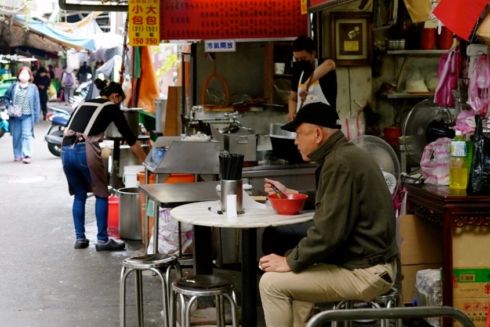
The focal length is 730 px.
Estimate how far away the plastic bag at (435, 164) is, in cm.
555.9
